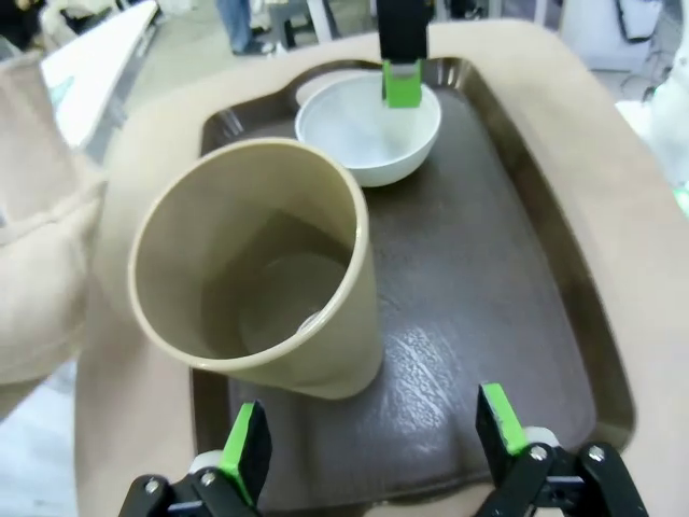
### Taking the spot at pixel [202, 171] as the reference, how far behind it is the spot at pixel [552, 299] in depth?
10.8cm.

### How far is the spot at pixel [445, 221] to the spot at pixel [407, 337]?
9.8cm.

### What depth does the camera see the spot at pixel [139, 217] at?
36.6cm.

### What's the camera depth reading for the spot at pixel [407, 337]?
26.1cm.

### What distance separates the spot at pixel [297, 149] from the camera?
14.0cm.

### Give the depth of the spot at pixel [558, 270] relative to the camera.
26.0cm.

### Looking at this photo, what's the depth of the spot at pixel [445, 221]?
29.8cm.

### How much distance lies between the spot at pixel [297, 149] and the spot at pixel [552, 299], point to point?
21.5cm.

